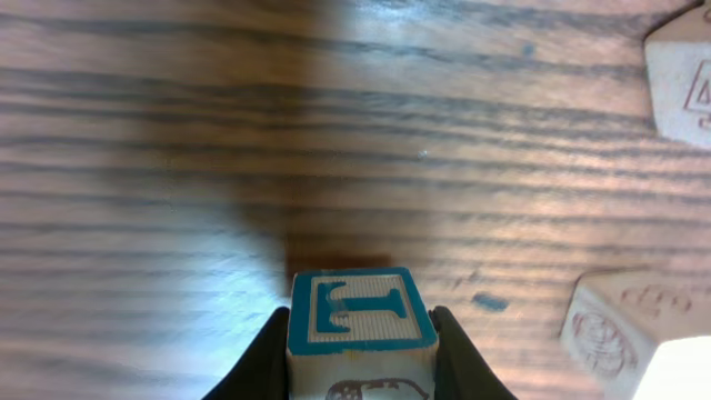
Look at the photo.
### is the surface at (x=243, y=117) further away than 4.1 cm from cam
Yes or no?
yes

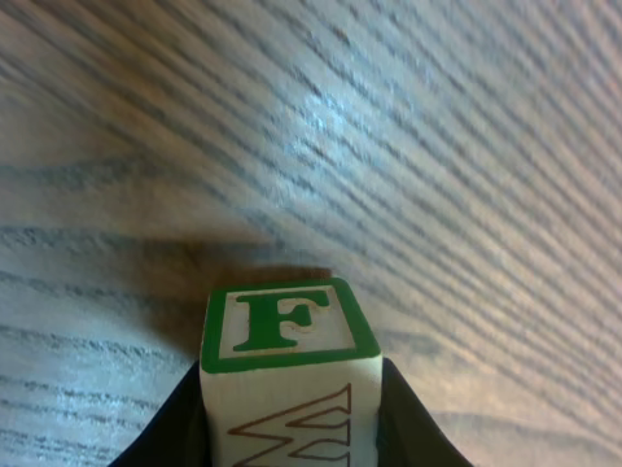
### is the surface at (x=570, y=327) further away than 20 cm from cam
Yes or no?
no

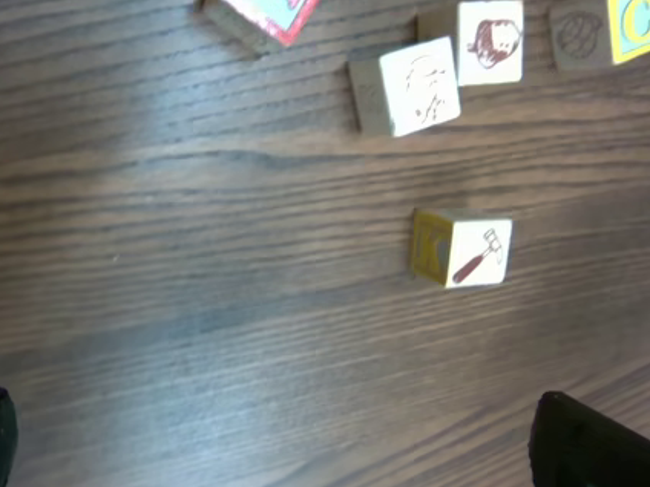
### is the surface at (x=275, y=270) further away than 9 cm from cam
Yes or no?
yes

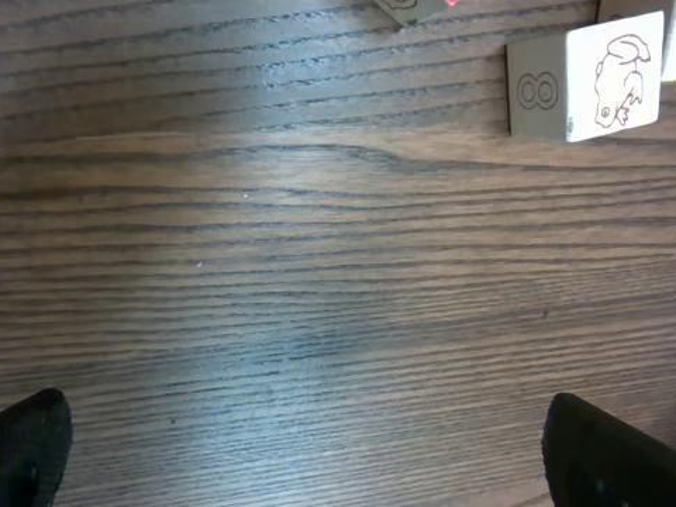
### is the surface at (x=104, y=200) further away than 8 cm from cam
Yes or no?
yes

